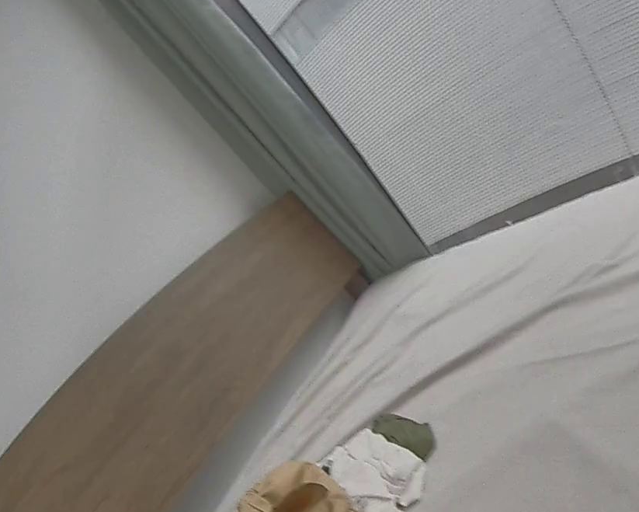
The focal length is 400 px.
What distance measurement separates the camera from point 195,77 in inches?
58.50

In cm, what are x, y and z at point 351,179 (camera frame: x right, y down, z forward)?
(10.1, -25.6, 140.0)

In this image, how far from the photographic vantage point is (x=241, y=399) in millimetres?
1107

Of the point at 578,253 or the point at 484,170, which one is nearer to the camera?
the point at 578,253

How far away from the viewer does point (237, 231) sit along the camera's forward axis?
4.528 feet

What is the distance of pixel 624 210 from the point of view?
2.462 ft

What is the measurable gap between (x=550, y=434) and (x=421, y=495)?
0.203 meters

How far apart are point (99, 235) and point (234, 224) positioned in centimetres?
45.8

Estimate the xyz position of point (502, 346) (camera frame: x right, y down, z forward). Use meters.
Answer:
(0.316, 0.145, 0.640)

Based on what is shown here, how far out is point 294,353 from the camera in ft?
4.460

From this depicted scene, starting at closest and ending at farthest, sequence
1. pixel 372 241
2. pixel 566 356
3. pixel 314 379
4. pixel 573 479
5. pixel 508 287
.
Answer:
pixel 573 479 < pixel 566 356 < pixel 508 287 < pixel 314 379 < pixel 372 241

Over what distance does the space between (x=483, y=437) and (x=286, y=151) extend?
1190 millimetres

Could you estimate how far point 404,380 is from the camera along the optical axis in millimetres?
771

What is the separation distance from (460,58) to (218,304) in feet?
3.338

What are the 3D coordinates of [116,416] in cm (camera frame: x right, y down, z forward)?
(-52.2, 35.7, 92.5)

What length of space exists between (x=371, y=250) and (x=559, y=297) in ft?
2.981

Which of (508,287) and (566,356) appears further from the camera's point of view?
(508,287)

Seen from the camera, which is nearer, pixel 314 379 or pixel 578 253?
pixel 578 253

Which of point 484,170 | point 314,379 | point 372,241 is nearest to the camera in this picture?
point 314,379

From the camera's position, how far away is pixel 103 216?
1211 mm

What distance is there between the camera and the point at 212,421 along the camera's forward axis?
3.401 feet

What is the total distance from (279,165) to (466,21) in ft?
2.523

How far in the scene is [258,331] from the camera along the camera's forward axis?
4.074ft
